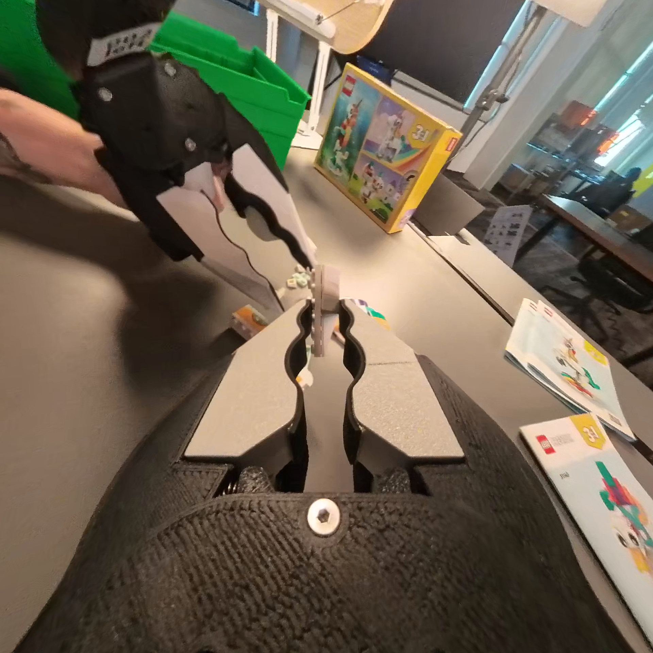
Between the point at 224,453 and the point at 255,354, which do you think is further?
the point at 255,354

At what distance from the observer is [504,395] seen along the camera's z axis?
276 millimetres

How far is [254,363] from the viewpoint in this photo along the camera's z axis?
0.092 m

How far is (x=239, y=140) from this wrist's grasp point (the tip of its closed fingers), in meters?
0.126

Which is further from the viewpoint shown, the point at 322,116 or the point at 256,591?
the point at 322,116

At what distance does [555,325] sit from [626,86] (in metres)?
6.212

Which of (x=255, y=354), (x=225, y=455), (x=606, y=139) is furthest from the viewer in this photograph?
(x=606, y=139)

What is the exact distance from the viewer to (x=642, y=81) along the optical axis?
3757 millimetres

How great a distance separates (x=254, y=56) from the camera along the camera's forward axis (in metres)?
0.439

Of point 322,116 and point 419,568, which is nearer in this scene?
point 419,568

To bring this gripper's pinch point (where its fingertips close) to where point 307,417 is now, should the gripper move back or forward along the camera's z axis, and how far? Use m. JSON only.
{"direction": "forward", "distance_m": 0.035}

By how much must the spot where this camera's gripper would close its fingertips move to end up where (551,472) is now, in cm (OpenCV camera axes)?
(18.4, 13.2, 7.0)

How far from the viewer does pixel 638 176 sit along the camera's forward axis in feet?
13.049

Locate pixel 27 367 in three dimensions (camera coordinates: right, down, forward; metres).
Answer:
(-0.164, 0.022, 0.150)

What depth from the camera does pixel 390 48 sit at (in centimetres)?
137.5

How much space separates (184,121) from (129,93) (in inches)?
1.08

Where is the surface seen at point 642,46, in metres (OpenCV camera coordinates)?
(4.209, -3.721, 3.644)

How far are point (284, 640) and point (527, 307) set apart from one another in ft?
1.604

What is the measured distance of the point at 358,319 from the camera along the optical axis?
116 millimetres

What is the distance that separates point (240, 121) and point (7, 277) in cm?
18.1

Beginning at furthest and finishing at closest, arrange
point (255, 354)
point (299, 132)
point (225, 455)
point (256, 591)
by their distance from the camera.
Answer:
point (299, 132)
point (255, 354)
point (225, 455)
point (256, 591)

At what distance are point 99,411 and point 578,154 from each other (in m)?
6.368

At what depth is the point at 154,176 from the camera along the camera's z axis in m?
0.158

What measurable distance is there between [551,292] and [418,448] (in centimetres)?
326.7

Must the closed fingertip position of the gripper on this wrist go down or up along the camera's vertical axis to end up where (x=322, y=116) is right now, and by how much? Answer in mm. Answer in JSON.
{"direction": "up", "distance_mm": 539}

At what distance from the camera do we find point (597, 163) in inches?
167.06

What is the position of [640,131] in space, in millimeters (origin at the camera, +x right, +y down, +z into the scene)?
(4462, -2769, 3896)
